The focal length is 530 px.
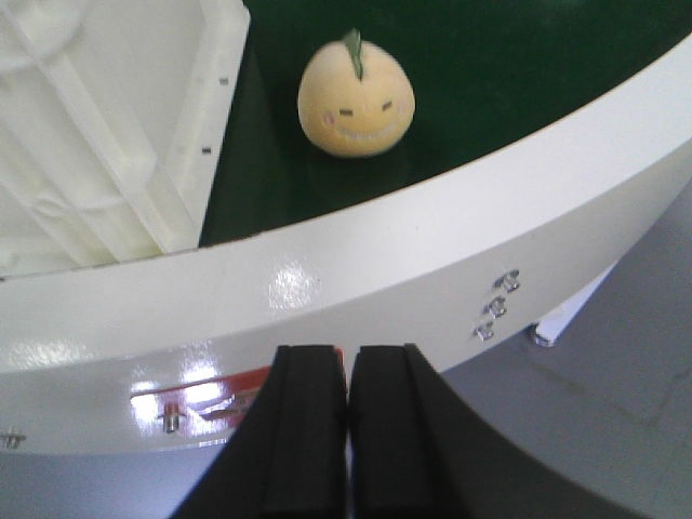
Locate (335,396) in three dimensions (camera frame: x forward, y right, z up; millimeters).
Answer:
(93, -2, -27)

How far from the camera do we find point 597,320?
4.173 ft

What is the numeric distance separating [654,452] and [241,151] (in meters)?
1.156

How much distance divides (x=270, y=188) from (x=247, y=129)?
63mm

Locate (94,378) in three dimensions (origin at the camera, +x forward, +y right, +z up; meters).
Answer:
(0.261, -0.122, -0.067)

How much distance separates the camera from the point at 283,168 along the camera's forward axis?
15.21 inches

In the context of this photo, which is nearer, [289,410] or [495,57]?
[289,410]

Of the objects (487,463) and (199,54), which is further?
(199,54)

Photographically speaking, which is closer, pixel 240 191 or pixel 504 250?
pixel 504 250

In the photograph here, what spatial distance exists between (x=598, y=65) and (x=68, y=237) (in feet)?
1.387

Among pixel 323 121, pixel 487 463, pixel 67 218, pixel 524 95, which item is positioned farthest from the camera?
pixel 524 95

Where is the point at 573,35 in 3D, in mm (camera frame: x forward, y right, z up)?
(478, 201, 183)

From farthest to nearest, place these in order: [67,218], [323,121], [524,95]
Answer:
1. [524,95]
2. [323,121]
3. [67,218]

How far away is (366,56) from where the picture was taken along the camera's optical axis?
340 millimetres

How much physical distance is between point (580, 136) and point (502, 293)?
104mm

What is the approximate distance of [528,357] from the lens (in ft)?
4.063

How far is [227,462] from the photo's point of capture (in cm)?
7.6

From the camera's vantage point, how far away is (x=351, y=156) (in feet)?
1.234

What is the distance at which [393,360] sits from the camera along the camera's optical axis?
10.4 cm

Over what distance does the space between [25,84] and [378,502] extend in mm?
201

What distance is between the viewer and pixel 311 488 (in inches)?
2.84

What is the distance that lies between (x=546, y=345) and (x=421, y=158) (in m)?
0.996

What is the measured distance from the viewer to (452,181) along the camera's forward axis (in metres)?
0.297
